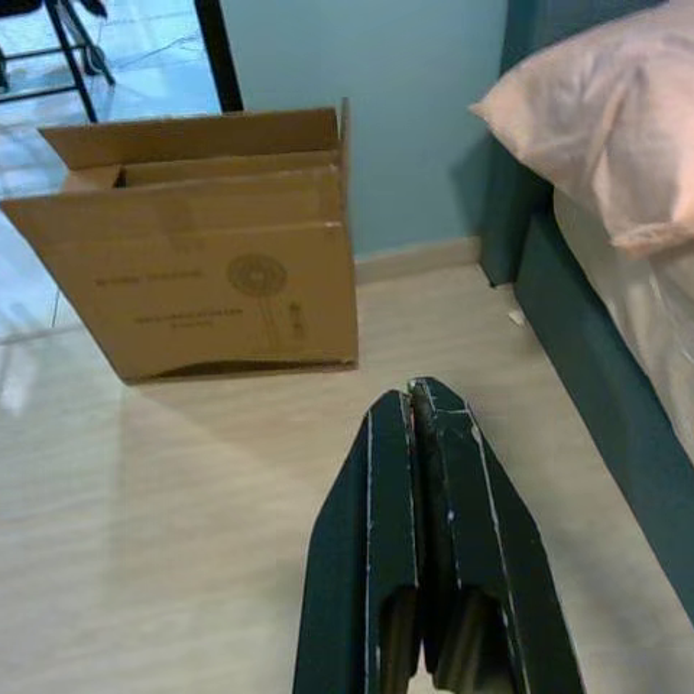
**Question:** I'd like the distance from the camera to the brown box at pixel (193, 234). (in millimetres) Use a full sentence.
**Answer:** The distance between the lens and the brown box at pixel (193, 234) is 786mm.

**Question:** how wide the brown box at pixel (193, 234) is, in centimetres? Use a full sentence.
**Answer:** The estimated width of the brown box at pixel (193, 234) is 41cm.

